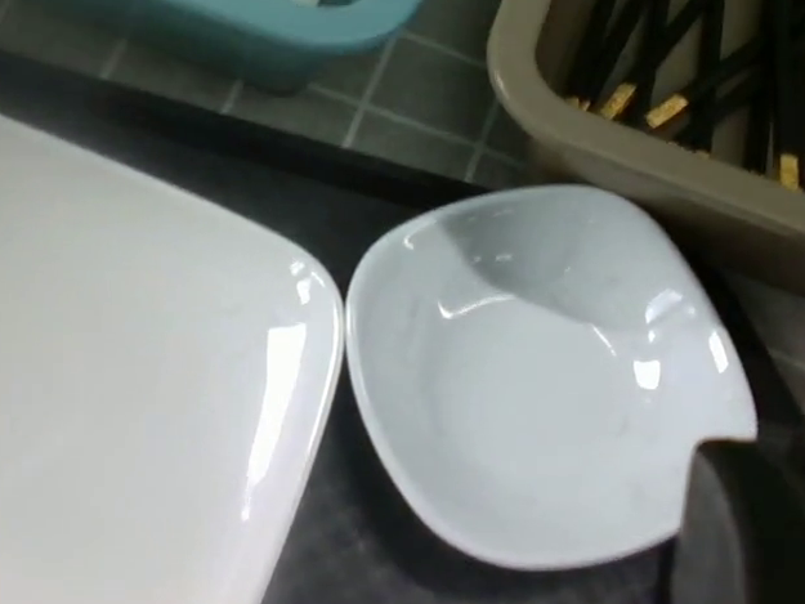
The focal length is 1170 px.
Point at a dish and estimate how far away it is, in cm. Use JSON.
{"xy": [545, 370], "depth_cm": 40.9}
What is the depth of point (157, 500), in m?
0.37
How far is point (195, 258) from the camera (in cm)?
40.1
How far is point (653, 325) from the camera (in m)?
0.41
